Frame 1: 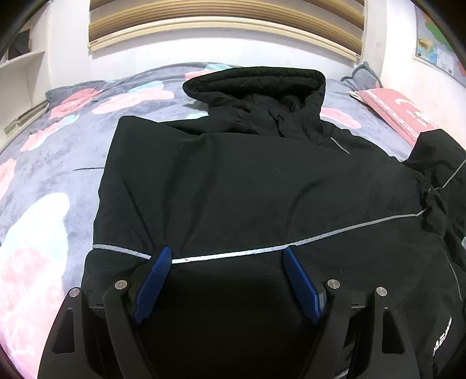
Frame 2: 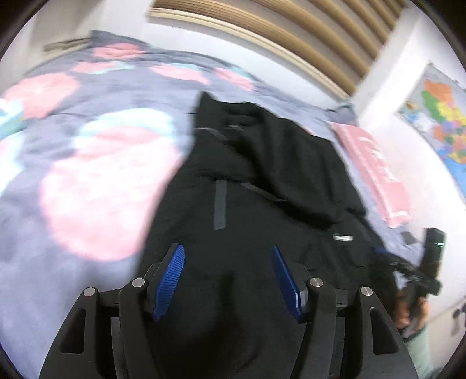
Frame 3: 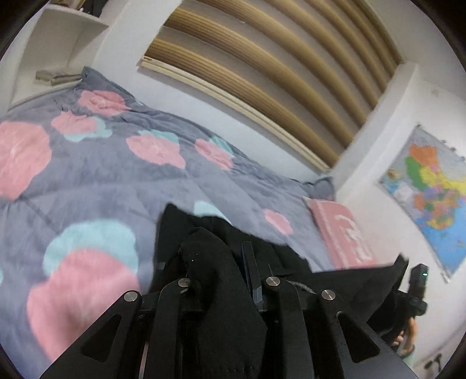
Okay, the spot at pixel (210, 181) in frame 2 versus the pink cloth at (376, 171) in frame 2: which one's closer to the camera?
The spot at pixel (210, 181) in frame 2.

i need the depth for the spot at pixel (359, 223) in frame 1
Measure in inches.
5.5 inches.

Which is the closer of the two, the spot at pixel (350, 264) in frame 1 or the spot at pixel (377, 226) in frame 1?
The spot at pixel (350, 264) in frame 1.

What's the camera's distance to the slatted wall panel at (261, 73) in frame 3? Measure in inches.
29.7 inches.

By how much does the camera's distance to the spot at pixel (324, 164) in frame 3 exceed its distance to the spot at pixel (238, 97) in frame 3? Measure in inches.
13.0 inches.

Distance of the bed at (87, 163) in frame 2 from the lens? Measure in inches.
7.1 inches.

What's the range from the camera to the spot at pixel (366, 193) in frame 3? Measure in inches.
41.1 inches.

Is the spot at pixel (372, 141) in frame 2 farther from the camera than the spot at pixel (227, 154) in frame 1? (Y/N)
Y.

